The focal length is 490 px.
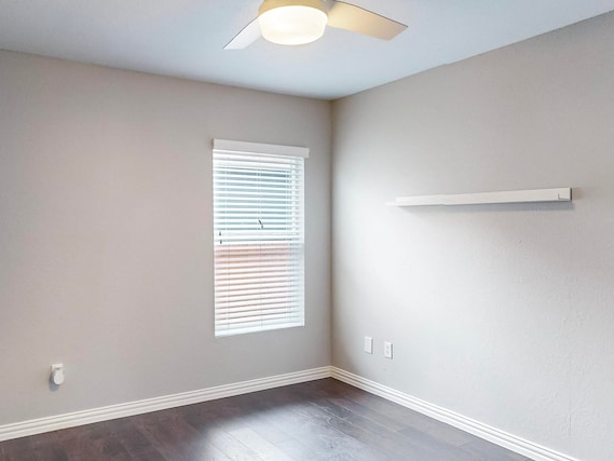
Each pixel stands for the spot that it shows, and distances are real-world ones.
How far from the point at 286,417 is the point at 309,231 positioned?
1557 mm

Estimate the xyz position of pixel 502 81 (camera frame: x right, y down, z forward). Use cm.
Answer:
(118, -90, 300)

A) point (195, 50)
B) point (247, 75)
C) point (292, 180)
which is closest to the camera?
point (195, 50)

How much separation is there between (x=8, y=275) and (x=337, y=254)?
249 centimetres

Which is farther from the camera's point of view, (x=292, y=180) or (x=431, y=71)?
(x=292, y=180)

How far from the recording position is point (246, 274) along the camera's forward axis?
3989 mm

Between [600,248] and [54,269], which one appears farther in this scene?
[54,269]

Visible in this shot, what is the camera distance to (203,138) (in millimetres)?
3729

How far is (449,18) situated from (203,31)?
1.32 m

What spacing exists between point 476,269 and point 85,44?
276 centimetres

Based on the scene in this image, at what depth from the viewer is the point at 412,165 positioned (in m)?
3.60

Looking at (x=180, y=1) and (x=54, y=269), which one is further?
(x=54, y=269)

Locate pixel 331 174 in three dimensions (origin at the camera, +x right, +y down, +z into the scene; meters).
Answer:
(0.22, -0.50, 4.37)

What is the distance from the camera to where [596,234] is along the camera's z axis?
2.57 metres

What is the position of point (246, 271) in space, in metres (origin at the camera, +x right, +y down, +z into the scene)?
(-0.49, 0.33, 3.99)

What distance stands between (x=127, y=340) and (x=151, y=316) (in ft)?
0.73

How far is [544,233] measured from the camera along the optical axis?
2.79m

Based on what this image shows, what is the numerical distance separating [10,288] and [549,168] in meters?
3.28

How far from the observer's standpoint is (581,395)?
263 cm

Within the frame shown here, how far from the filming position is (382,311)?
386 centimetres

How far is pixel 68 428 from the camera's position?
318 centimetres

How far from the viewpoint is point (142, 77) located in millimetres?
3482

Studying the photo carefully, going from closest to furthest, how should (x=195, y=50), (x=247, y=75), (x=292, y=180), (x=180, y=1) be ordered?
(x=180, y=1)
(x=195, y=50)
(x=247, y=75)
(x=292, y=180)
